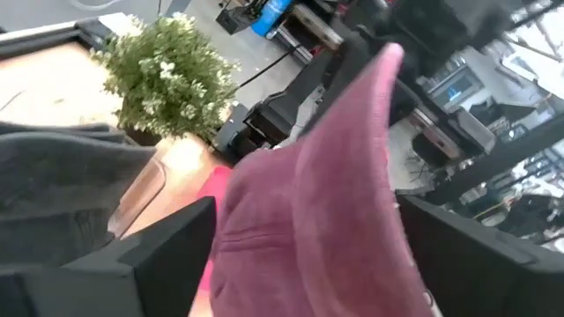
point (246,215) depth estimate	0.125 meters
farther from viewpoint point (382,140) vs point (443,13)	point (443,13)
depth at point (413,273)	0.071 meters
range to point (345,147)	0.088 meters
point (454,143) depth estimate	0.205 meters
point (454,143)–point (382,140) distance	0.157 meters
